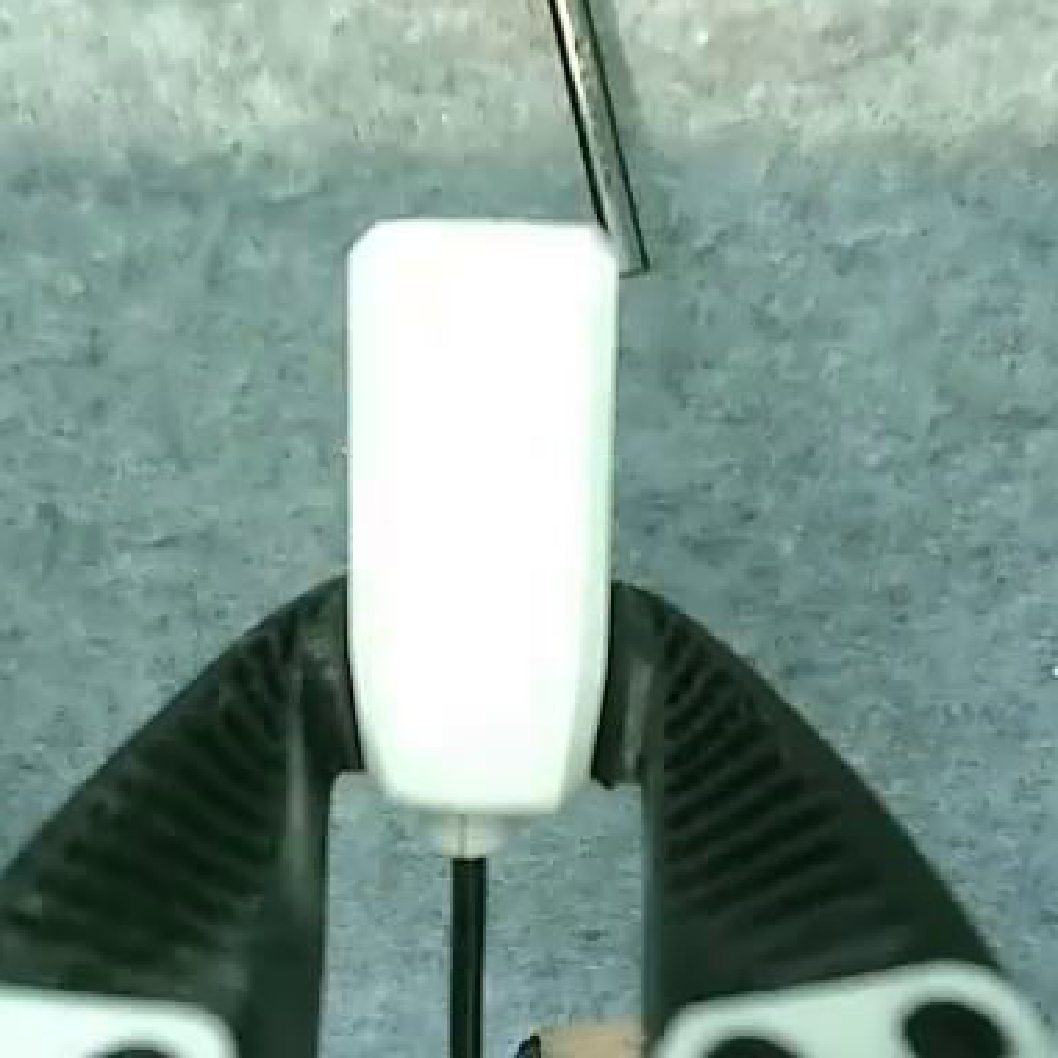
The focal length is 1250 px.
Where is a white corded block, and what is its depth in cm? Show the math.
Location: (479, 476)
Endpoints: (475, 854), (484, 221)
Apparent span = √((484 - 475)² + (854 - 221)²) = 633 px
True span ≈ 5.9 cm
Distance from the camera = focal length × true span / apparent span = 1250 × 5.9 / 633 = 11.7 cm
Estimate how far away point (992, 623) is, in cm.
21.5
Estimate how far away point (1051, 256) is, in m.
0.190
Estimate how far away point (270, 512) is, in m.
0.207
